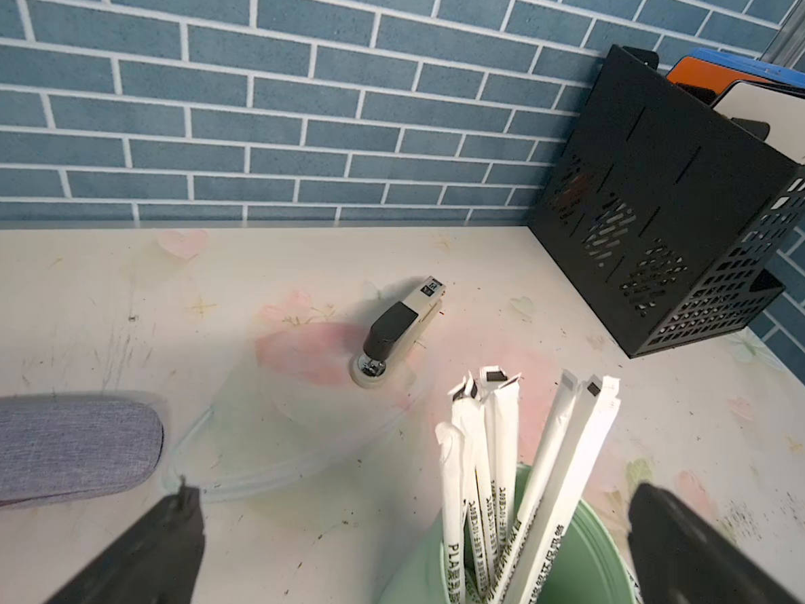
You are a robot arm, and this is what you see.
Measured at the fingertips, my distance to the grey pouch is 34.9 cm.
